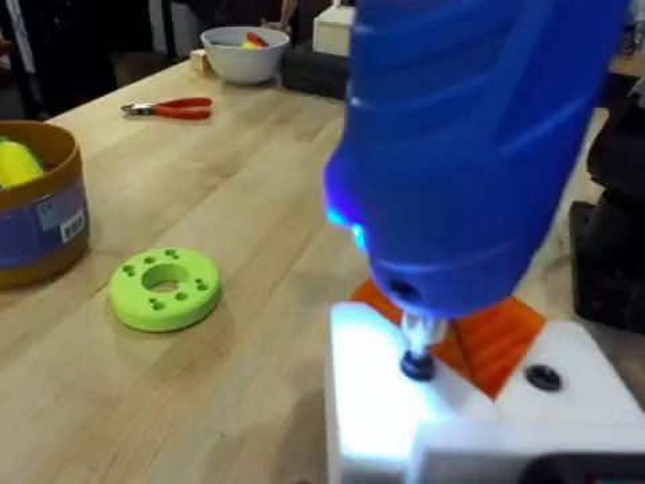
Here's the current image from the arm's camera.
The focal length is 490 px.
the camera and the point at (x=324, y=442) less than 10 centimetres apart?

nope

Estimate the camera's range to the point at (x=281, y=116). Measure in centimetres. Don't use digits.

seventy-five centimetres

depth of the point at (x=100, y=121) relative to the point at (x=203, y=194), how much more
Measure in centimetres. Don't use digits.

fifteen centimetres

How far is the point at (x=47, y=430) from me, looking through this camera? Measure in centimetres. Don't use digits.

thirty centimetres

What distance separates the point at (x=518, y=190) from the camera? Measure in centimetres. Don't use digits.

eleven centimetres

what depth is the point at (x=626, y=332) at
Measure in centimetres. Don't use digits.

forty-one centimetres

